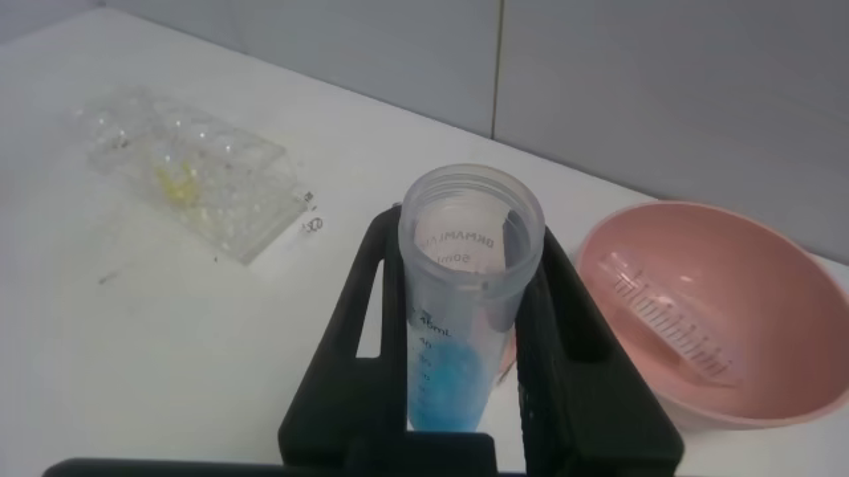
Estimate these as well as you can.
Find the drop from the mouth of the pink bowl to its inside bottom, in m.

0.065 m

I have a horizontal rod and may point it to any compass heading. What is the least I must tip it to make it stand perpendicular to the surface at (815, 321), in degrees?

19°

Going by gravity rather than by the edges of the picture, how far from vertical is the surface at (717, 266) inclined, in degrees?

38°

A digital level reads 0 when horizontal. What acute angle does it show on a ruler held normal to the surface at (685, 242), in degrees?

33°

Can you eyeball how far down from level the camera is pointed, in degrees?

50°

